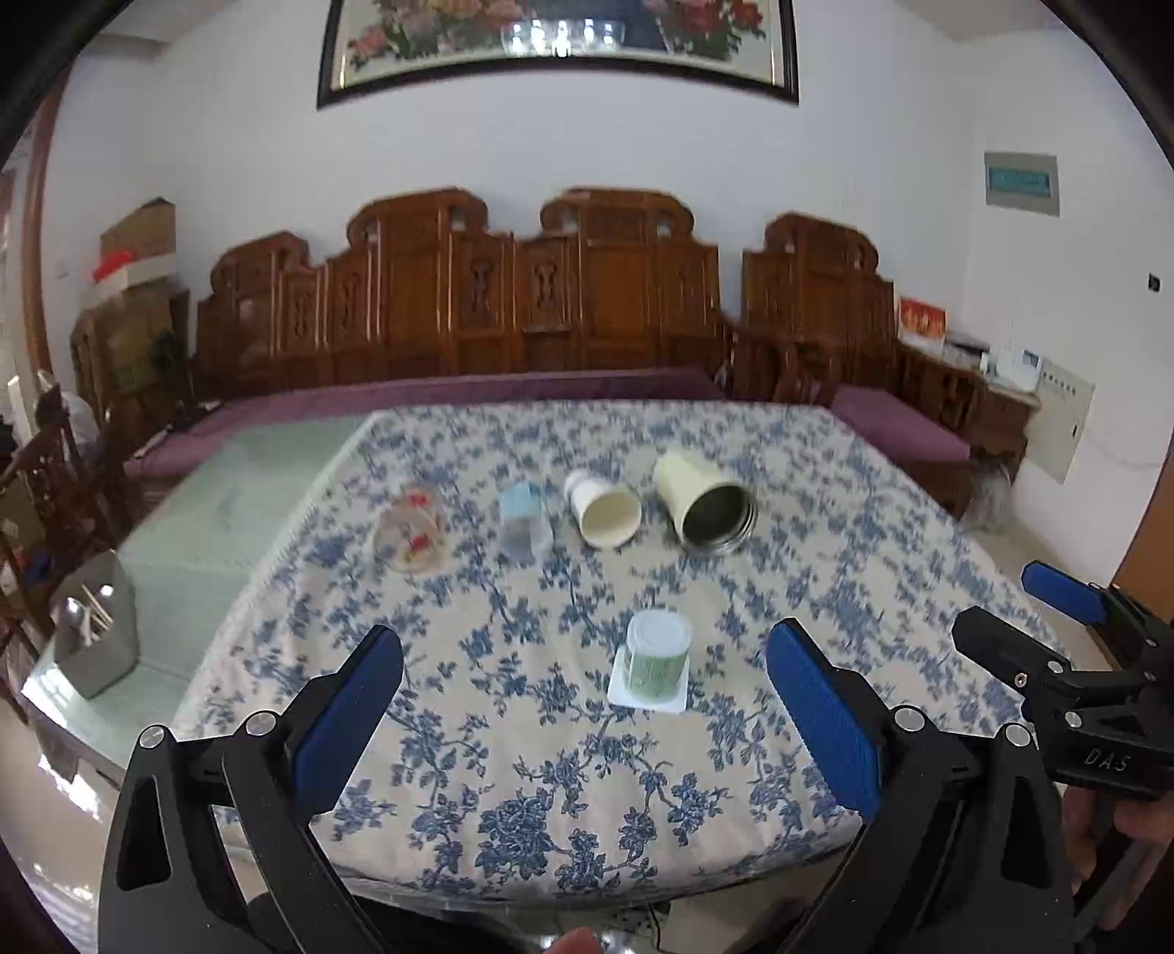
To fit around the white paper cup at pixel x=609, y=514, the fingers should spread 68 millimeters.
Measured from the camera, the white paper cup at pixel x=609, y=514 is 487 millimeters away.
